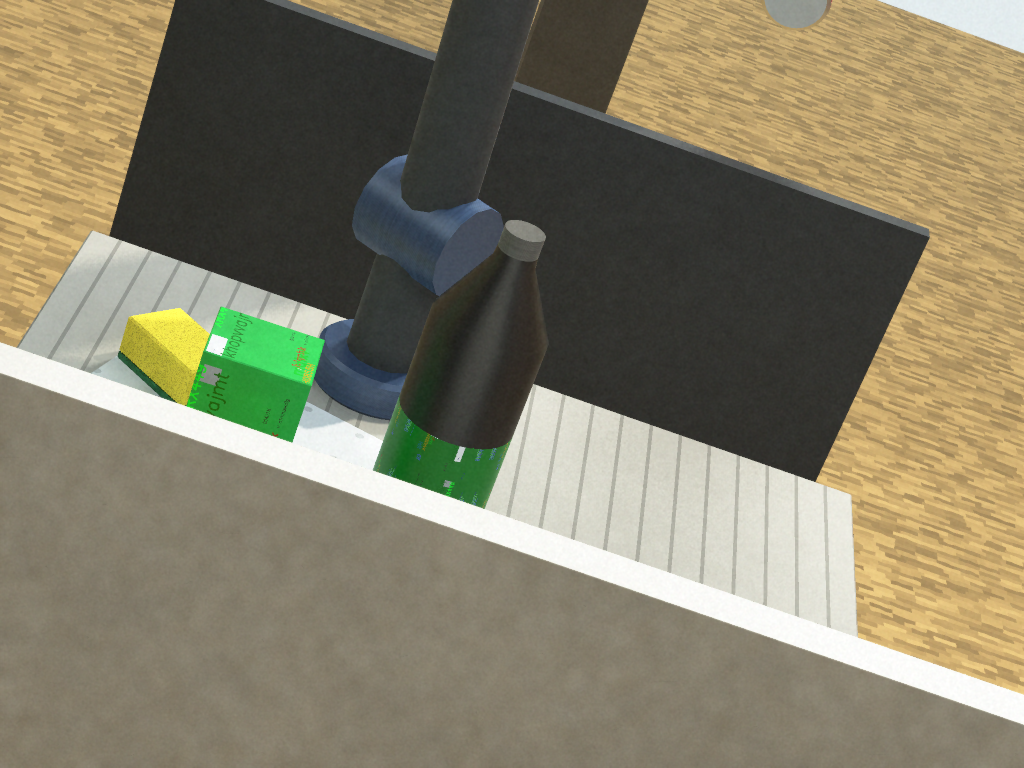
Of the two, the sponge at 164,351 and the spot at pixel 105,179, which is closest to the camera?
The sponge at 164,351.
Work out how far the bottle at 471,375 is from the camera's viewpoint. I need it in feet.
Around 5.5 feet.
what is distance between the spot at pixel 149,147 and the spot at pixel 394,476
I need it in feet.
Around 2.3 feet.
